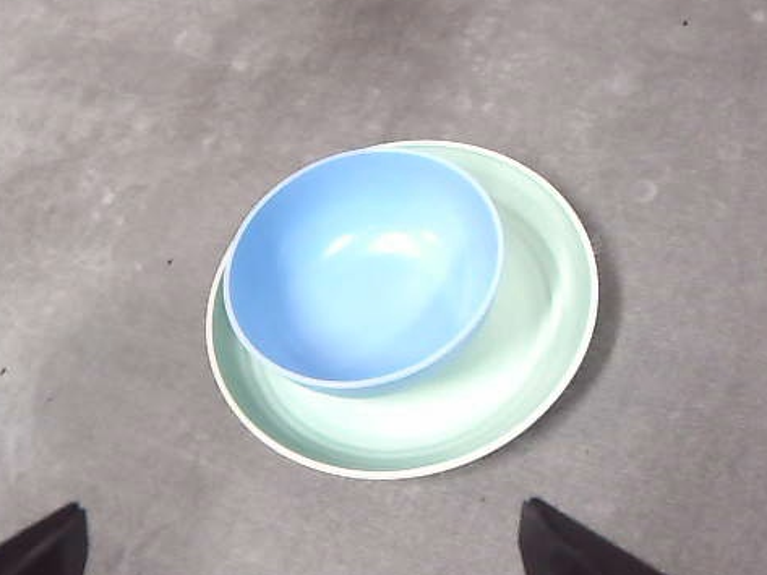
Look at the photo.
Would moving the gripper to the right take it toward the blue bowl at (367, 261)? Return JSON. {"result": true}
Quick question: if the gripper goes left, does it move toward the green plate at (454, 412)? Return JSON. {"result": false}
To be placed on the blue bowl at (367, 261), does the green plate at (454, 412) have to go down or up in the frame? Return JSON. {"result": "up"}
